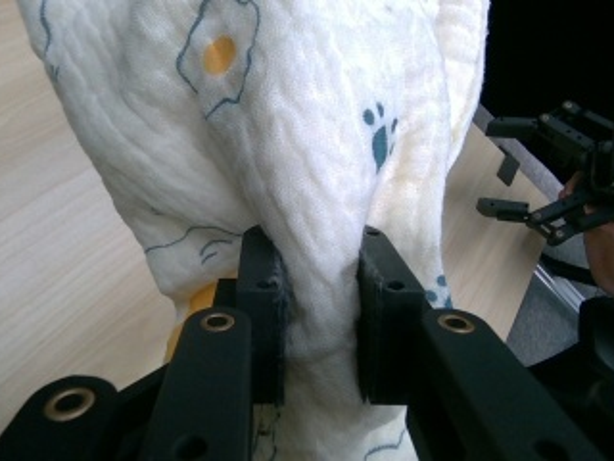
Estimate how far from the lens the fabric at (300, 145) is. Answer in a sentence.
In camera coordinates, the fabric at (300, 145) has a depth of 8.1 cm.
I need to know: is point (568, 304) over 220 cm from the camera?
nope
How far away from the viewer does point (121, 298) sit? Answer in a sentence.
Point (121, 298) sits 27.2 cm from the camera.
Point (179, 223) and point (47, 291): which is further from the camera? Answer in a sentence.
Ranking point (179, 223) and point (47, 291) by depth, the farther comes out as point (47, 291).
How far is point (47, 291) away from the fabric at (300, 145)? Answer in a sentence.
A string stretched from point (47, 291) to the fabric at (300, 145) would measure 24.4 cm.
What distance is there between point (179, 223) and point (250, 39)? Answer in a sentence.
Measured in 3D, the distance from point (179, 223) to point (250, 39) is 4.7 cm.
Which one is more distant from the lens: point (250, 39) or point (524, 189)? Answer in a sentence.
From the camera's viewpoint, the farther of point (250, 39) and point (524, 189) is point (524, 189).
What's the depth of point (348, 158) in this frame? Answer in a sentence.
From where the picture was taken, point (348, 158) is about 8.5 cm away.
